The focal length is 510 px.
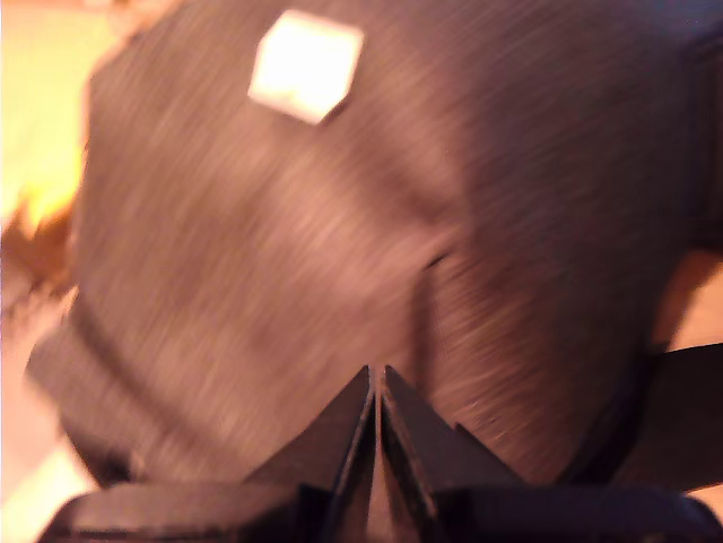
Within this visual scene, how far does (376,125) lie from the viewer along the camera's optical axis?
0.186 m

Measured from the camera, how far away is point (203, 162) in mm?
214

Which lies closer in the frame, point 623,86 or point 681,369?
point 623,86

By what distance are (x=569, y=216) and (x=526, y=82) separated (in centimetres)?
5.3

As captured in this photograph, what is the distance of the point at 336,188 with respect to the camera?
0.618ft

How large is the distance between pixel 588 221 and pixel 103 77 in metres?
0.222

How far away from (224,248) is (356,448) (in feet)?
0.466

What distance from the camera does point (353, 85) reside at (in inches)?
7.50

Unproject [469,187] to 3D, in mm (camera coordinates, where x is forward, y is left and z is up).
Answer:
(176, -35, 30)

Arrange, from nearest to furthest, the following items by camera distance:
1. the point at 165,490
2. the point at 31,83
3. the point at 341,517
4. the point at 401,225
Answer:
1. the point at 165,490
2. the point at 341,517
3. the point at 401,225
4. the point at 31,83

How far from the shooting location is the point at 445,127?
0.590 feet

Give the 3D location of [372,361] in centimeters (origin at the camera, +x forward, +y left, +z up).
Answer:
(18.4, -0.1, -3.1)

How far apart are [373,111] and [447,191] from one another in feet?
0.138

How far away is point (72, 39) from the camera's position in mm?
565

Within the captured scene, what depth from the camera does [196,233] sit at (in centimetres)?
22.0

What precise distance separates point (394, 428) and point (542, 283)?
10.9 cm

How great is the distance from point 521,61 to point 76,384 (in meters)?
0.254

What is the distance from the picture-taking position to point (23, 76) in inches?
21.08

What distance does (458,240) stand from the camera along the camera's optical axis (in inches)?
6.79

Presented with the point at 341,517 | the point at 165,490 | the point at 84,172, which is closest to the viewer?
the point at 165,490

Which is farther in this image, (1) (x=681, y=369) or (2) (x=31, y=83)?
(2) (x=31, y=83)

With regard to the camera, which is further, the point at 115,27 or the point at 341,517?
the point at 115,27

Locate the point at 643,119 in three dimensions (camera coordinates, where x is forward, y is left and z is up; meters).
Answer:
(0.214, -0.114, 0.065)
